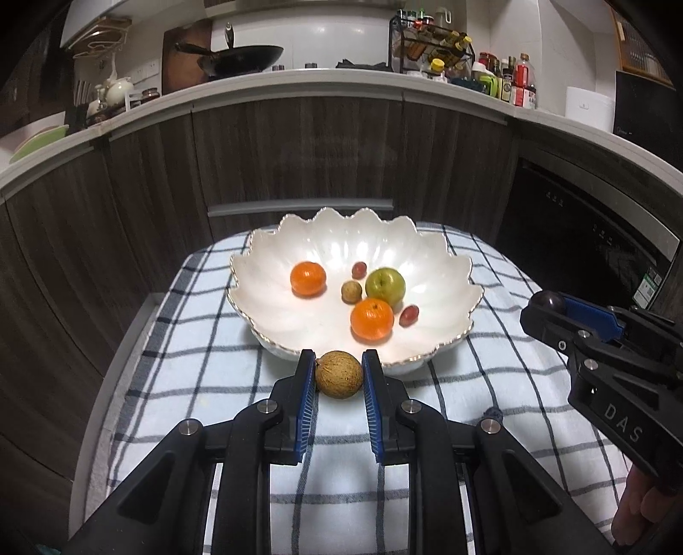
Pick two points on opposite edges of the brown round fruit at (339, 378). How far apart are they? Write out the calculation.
Real size ≈ 2.1 cm
Edge pixels: (339, 350), (339, 399)
Size in pixels = 399 - 350 = 49 px
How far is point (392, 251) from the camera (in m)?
0.39
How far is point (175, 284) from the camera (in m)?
0.34
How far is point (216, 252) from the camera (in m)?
0.41
